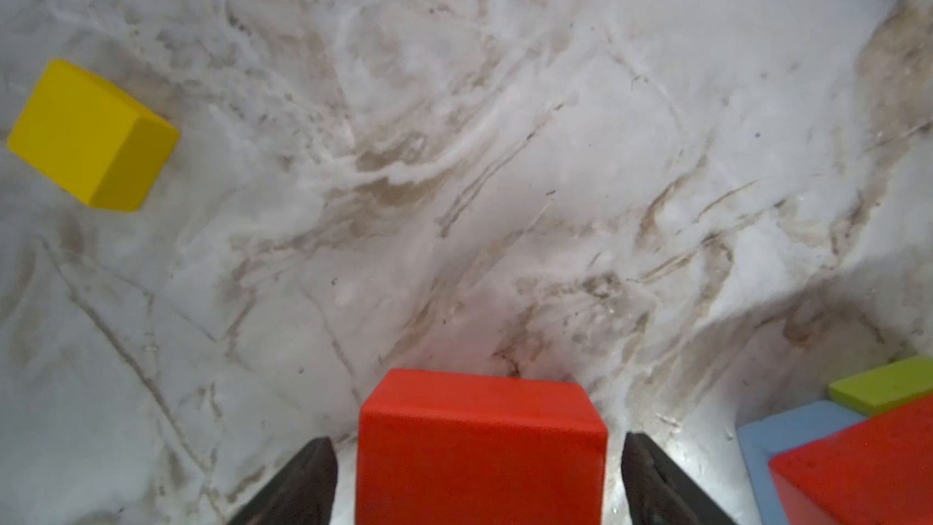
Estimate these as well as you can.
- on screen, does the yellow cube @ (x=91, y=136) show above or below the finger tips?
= above
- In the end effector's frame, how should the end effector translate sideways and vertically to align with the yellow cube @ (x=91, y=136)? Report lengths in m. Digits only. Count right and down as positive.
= -0.111, -0.067
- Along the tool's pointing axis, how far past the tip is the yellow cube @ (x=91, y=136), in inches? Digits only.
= 2.0
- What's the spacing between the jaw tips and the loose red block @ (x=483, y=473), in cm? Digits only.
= 0.2
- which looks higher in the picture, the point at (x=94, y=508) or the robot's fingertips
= the robot's fingertips
